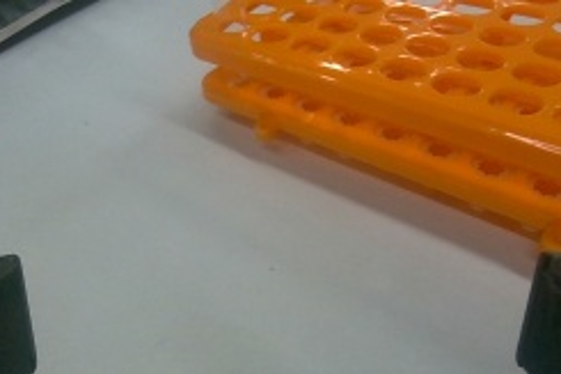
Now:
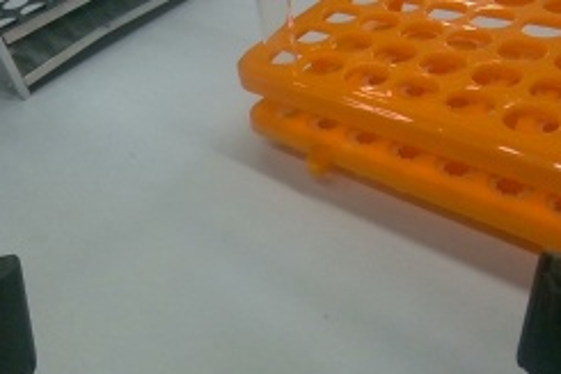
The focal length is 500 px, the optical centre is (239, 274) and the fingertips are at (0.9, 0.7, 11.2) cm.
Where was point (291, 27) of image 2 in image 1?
[241, 1]
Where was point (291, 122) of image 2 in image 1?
[242, 91]
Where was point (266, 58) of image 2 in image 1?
[218, 28]
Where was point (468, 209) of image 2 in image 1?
[411, 173]
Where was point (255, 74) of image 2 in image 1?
[210, 43]
